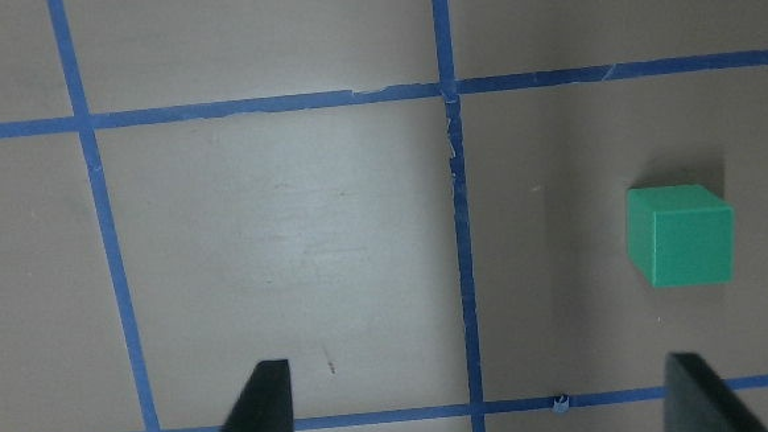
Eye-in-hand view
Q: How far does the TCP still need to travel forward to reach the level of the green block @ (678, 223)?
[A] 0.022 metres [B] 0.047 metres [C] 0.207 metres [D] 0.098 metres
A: C
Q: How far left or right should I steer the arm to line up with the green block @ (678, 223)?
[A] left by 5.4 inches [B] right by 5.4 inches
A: B
